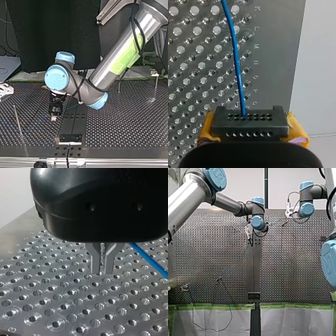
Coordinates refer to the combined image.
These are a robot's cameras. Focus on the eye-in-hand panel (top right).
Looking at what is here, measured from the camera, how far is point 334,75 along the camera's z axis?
3.451 ft

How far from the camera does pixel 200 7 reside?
20.8 centimetres

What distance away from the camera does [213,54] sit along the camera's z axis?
0.771ft

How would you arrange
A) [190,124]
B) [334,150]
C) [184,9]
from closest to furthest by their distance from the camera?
[184,9] < [190,124] < [334,150]

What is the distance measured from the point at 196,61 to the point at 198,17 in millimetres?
48

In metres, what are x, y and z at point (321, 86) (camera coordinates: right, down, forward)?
(0.354, 0.013, 1.085)

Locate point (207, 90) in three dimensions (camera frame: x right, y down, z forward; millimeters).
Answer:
(-55, 8, 259)

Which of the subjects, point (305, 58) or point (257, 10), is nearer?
point (257, 10)

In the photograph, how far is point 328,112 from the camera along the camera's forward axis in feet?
3.996

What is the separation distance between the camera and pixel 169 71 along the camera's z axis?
0.238 metres

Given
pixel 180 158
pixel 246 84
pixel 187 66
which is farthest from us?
pixel 180 158

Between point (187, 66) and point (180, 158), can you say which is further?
point (180, 158)

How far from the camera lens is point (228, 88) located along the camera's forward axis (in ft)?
0.858

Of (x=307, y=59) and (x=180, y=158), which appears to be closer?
(x=180, y=158)

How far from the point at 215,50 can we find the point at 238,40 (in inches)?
1.07

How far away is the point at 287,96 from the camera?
28.1 cm

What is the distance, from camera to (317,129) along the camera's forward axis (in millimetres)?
1278

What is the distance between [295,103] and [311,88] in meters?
0.116

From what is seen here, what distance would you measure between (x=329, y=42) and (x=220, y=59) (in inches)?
29.64

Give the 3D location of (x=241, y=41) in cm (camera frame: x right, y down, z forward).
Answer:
(-1.1, -4.6, 23.2)

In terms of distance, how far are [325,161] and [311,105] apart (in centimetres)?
30.5

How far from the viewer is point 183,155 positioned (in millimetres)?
313

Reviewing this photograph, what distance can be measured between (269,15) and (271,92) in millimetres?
97
